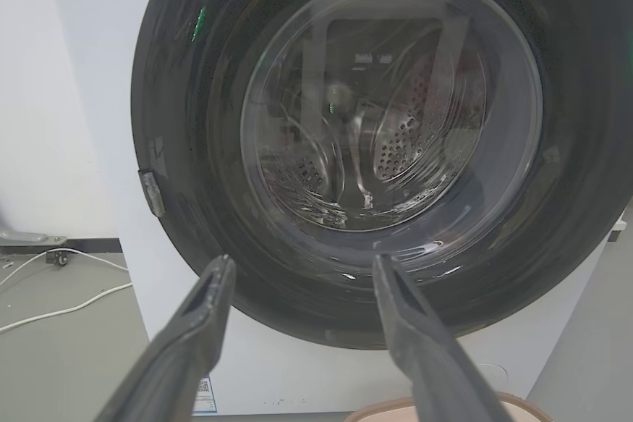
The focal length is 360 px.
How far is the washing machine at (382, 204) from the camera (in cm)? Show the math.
Real size: about 54.5 cm
Edges: (113, 204), (625, 204)
Apparent size = 625 - 113 = 512 px
Distance = focal length * real size / apparent size = 360 * 54.5 / 512 = 38.3 cm
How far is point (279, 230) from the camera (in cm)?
42.5
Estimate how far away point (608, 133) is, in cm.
32.7
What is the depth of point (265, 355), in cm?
53.3
